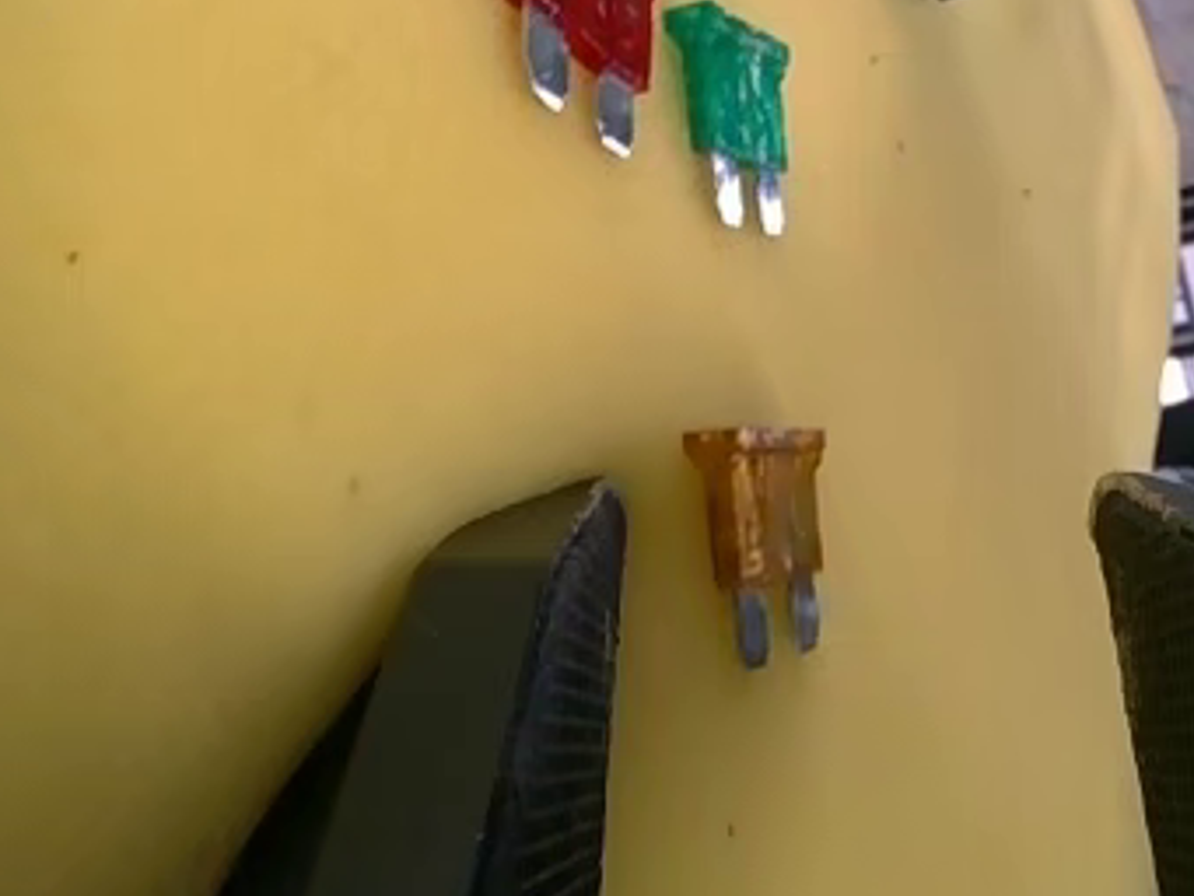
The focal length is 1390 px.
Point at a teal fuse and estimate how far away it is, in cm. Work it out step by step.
Pixel: (737, 64)
Endpoints: (721, 8), (769, 234)
Apparent size = sqrt((769 - 721)^2 + (234 - 8)^2) = 231 px
Physical size: about 2.3 cm
Distance = focal length * physical size / apparent size = 1390 * 2.3 / 231 = 13.8 cm
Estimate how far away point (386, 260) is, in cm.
8.7
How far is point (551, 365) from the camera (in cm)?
10.1
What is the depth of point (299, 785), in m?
0.070
